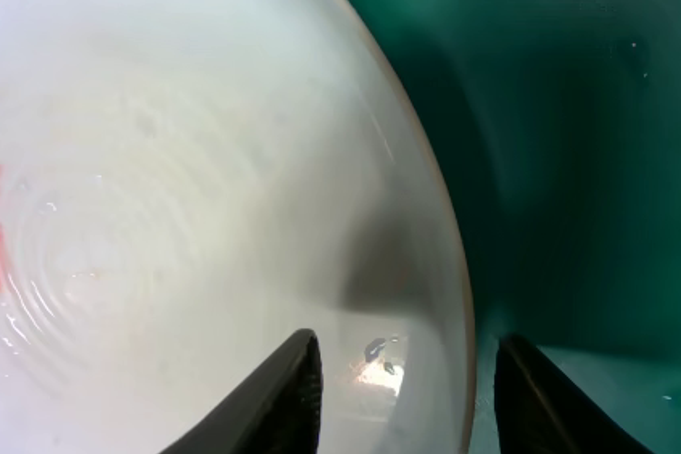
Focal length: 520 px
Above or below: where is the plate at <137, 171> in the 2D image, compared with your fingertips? above
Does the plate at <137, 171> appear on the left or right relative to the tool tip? left
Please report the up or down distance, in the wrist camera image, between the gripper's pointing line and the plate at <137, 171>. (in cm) up 2.4
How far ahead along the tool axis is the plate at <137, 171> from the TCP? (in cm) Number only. 2.9
